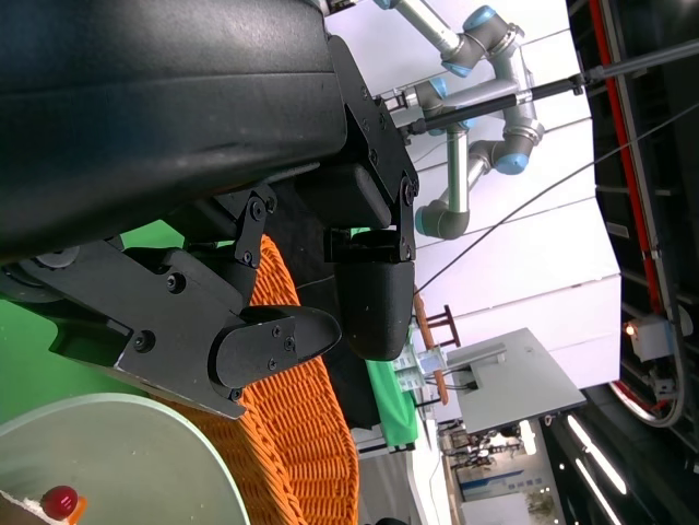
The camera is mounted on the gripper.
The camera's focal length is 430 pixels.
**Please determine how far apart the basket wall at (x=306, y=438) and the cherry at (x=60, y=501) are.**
Around 1.0 ft

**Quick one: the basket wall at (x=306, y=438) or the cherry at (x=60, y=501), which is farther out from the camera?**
The basket wall

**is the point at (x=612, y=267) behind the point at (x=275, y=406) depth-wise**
Yep

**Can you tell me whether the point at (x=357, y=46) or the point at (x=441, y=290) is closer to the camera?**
The point at (x=357, y=46)

